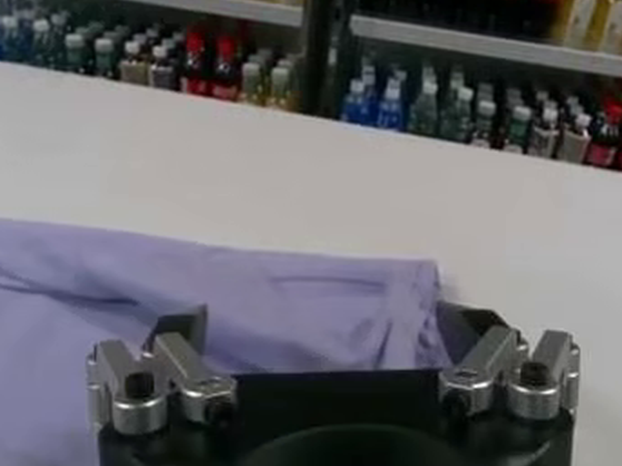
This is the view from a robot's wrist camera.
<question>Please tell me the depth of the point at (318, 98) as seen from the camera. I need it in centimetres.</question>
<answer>134.1 cm.</answer>
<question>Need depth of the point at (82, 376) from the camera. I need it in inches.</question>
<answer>11.6 in.</answer>
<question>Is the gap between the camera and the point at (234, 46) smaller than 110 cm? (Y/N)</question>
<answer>N.</answer>
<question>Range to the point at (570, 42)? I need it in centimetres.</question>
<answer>126.6 cm.</answer>
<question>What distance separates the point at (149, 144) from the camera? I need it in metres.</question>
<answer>0.511 m.</answer>
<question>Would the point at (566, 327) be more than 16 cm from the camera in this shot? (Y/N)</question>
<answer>Y.</answer>
